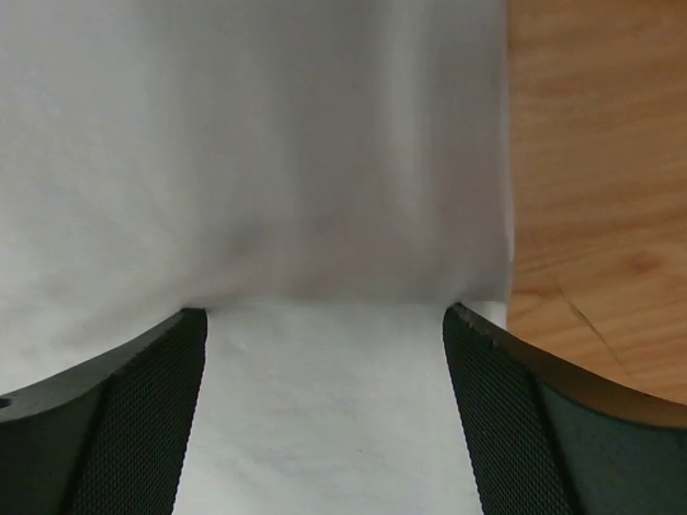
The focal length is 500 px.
Input: Depth to the surface at (650, 215), please. Use a full sentence.
Output: In camera coordinates, the surface at (650, 215) has a depth of 13.9 cm.
Input: Depth to the surface at (668, 275), please. Use a full sentence.
Output: In camera coordinates, the surface at (668, 275) has a depth of 14.9 cm.
Input: Depth to the surface at (536, 326), please. Use a full sentence.
Output: In camera coordinates, the surface at (536, 326) has a depth of 15.8 cm.
Input: Depth to the surface at (467, 385), please. Use a full sentence.
Output: In camera coordinates, the surface at (467, 385) has a depth of 13.0 cm.
Input: Depth to the surface at (443, 408), please. Use a full sentence.
Output: In camera coordinates, the surface at (443, 408) has a depth of 17.5 cm.
Input: Depth to the surface at (379, 266), please. Use a full sentence.
Output: In camera coordinates, the surface at (379, 266) has a depth of 14.4 cm.
